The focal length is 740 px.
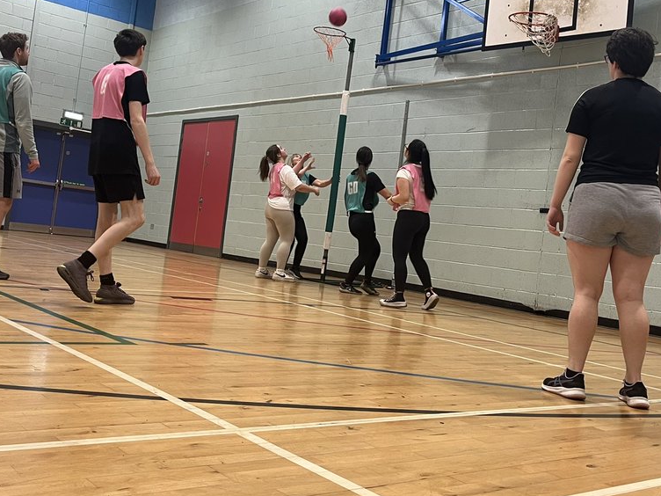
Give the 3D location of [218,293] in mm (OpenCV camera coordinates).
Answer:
(-951, 378, 6375)

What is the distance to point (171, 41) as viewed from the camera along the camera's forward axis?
1459 centimetres

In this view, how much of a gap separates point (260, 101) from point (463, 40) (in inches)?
171

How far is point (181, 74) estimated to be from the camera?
14190 mm

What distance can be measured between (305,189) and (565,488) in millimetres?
6322

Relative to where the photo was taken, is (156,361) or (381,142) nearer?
(156,361)

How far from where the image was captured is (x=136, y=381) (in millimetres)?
2682

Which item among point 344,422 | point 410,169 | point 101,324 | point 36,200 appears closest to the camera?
point 344,422

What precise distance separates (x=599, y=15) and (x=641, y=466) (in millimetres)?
6064

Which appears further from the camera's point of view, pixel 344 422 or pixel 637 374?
pixel 637 374

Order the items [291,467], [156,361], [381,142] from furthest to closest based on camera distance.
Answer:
[381,142]
[156,361]
[291,467]

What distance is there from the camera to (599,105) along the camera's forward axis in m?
3.11

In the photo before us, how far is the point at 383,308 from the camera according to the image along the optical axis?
6600mm

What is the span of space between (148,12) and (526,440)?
14579mm

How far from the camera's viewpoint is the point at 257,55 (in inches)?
486

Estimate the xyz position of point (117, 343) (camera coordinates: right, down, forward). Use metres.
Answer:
(-0.95, 0.42, 3.38)

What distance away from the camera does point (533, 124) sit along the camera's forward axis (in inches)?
320

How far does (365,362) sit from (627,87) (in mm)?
1723

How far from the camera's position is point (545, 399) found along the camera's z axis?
10.3ft

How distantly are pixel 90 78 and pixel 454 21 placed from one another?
26.9ft

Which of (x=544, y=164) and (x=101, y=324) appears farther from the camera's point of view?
(x=544, y=164)

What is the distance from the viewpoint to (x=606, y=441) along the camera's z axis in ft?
8.15

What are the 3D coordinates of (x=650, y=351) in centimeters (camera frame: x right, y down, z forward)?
(244, 78, 562)
